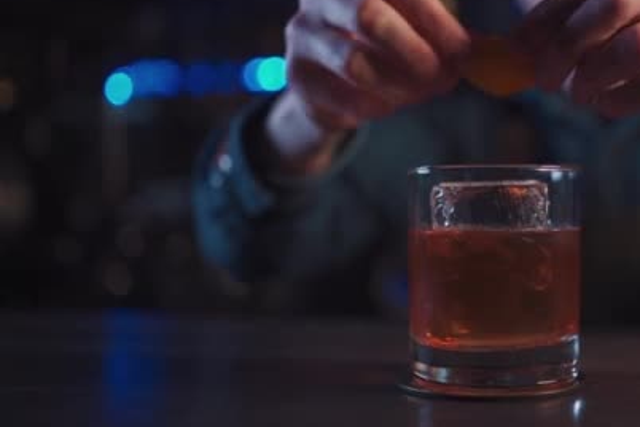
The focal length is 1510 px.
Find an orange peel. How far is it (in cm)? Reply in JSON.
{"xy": [497, 66], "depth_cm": 74.4}
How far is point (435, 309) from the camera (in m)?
0.651
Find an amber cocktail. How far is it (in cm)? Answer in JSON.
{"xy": [494, 278], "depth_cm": 64.0}
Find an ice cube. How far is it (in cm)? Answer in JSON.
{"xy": [489, 204], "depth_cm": 63.8}
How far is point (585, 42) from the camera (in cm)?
70.3
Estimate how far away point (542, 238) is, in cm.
64.7
